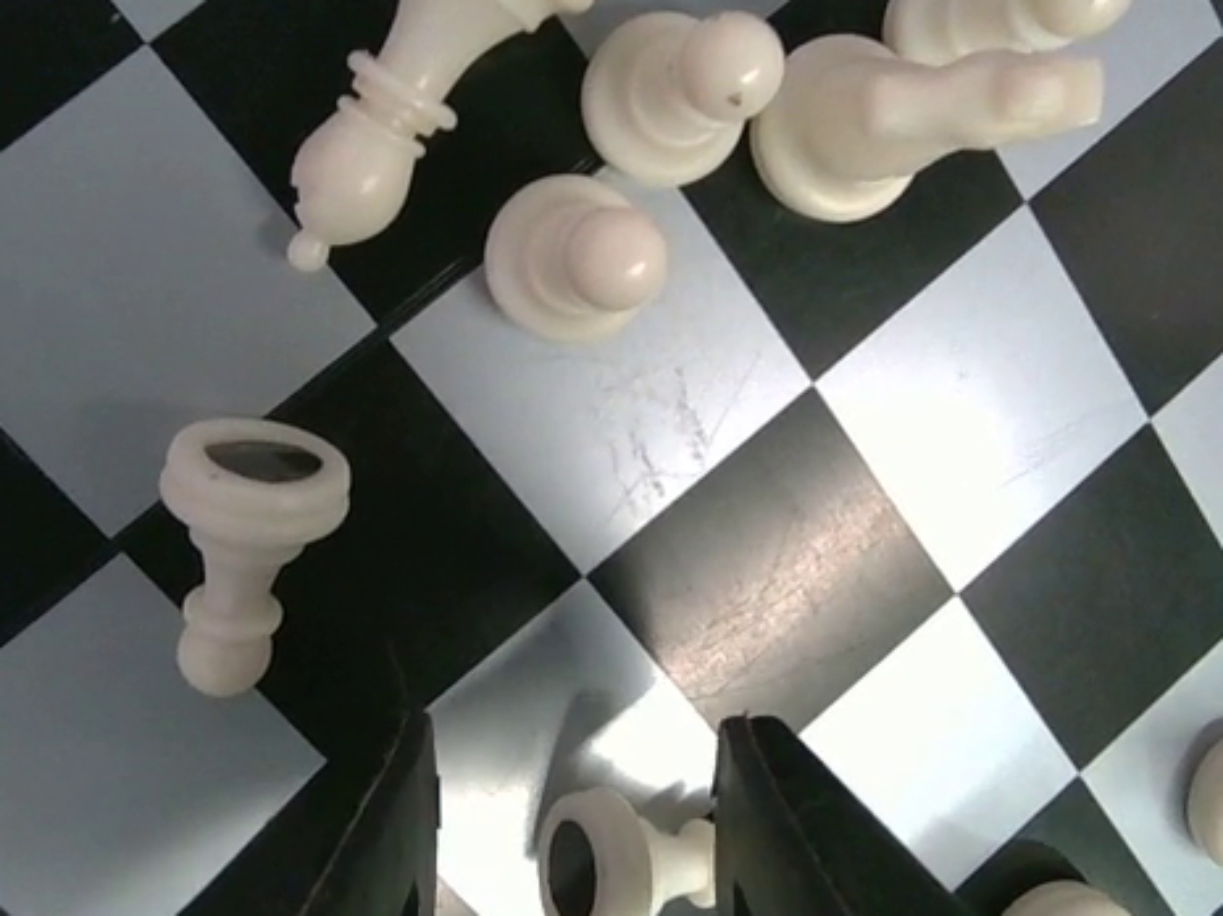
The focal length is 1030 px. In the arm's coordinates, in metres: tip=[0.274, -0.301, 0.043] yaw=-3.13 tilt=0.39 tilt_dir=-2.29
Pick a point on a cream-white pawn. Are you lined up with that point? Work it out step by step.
Cream-white pawn: pixel (622, 869)
Going straight down, the gripper lands at: (547, 720)
Offset right in the picture ≈ 0.004 m
Offset up in the picture ≈ -0.010 m
Picture right, in the arm's axes = (cos(yaw), sin(yaw)) = (cos(-3.13), sin(-3.13)) = (-1.000, -0.012)
Picture up, in the arm's axes = (-sin(yaw), cos(yaw)) = (0.012, -1.000)
Move = offset right * picture right + offset up * picture up = 0.004 * (-1.000, -0.012) + (-0.010) * (0.012, -1.000) = (-0.004, 0.010) m
Target = tip + move = (0.274, -0.301) + (-0.004, 0.010) = (0.270, -0.291) m
Distance to move = sqrt((-0.004)^2 + 0.010^2) = 0.011 m
Lined up (within 0.02 m)? 0.011 < 0.02, so yes
